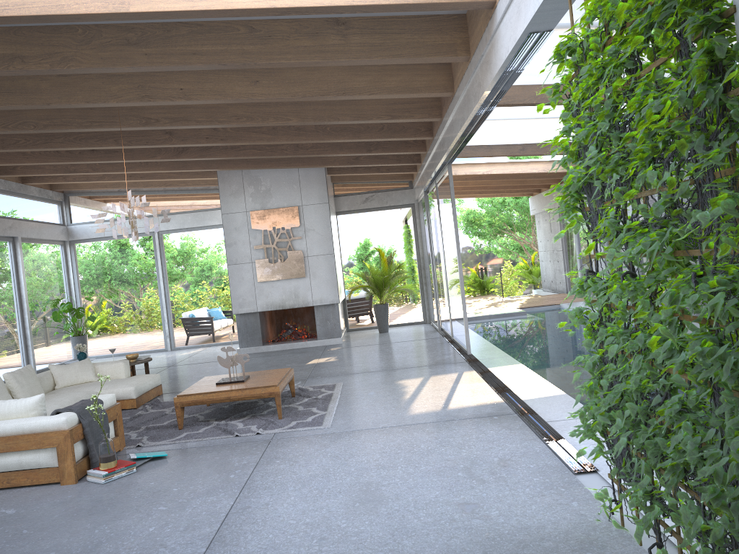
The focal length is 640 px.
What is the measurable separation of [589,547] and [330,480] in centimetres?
187

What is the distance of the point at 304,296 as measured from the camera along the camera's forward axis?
1213 centimetres

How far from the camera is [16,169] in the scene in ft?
37.8

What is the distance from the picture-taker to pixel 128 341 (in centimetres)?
1433

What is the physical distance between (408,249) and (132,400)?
309 inches

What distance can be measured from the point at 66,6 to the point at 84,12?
0.45ft

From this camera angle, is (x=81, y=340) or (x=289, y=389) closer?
(x=289, y=389)

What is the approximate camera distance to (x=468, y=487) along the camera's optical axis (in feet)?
12.9

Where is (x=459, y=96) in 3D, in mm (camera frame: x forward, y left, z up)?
(6441, -904, 1819)

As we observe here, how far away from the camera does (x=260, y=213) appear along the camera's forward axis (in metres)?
12.1

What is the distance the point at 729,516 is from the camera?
72.6 inches

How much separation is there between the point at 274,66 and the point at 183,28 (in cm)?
84

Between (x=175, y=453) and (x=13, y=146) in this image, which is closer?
(x=175, y=453)

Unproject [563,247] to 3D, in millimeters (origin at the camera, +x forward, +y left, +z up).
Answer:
(18013, -5474, 823)

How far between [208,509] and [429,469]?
146 centimetres

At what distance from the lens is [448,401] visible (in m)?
6.33

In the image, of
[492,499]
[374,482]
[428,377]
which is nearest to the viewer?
[492,499]

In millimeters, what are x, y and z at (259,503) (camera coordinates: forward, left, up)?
(4038, 694, -1432)

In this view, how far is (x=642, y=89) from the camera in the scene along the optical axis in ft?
7.26

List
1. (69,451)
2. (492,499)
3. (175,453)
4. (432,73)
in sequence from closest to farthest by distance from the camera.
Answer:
1. (492,499)
2. (69,451)
3. (175,453)
4. (432,73)

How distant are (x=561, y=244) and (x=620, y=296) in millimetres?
16206

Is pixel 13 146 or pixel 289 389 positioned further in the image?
pixel 13 146

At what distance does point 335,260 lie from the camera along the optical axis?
12.1 metres
